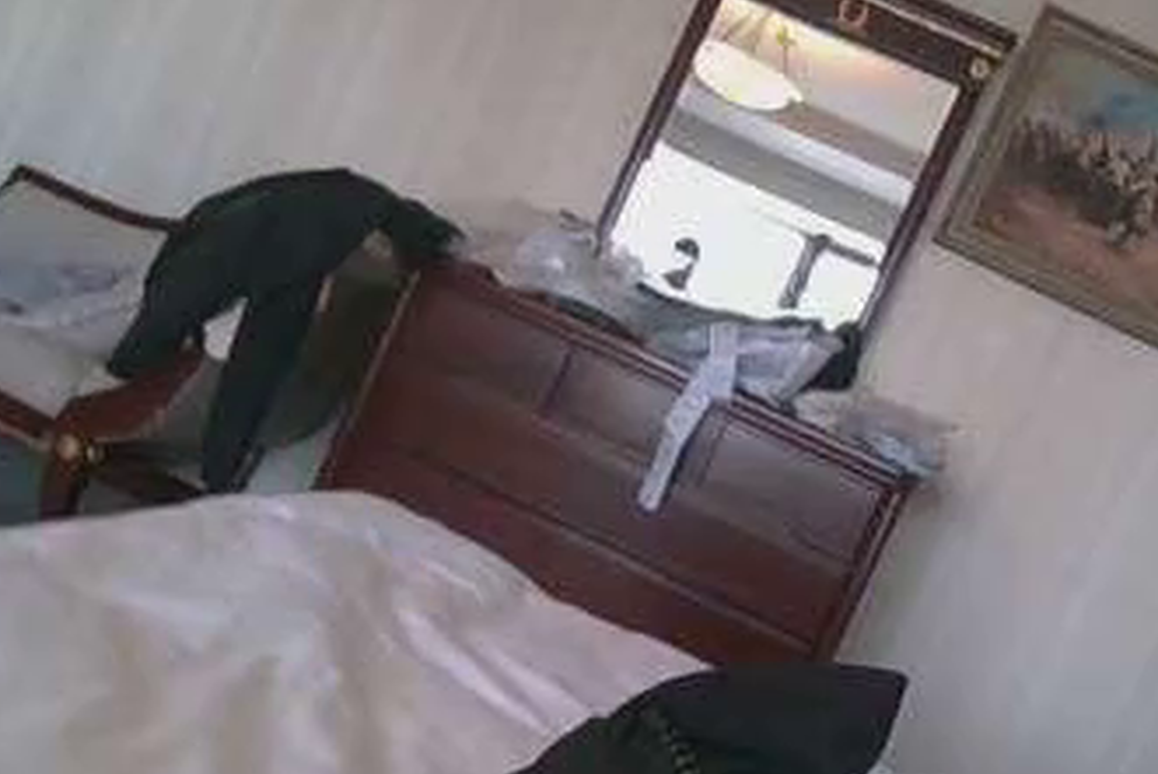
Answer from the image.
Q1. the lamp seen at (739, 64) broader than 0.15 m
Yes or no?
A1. Yes

